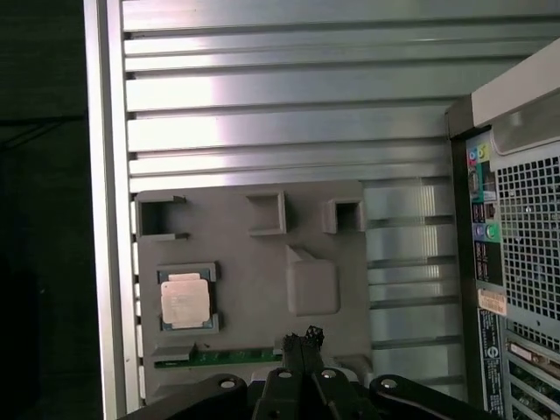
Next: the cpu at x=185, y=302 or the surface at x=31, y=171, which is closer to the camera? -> The cpu at x=185, y=302
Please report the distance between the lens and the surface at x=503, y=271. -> 28.5 cm
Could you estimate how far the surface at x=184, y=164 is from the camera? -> 33.9 cm
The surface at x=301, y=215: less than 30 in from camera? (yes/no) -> Yes
